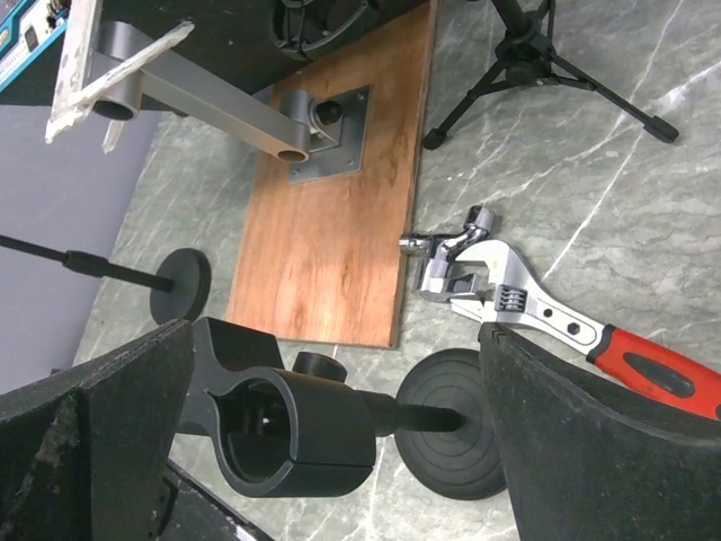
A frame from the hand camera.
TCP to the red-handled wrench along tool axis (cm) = 6.1
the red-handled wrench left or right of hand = right
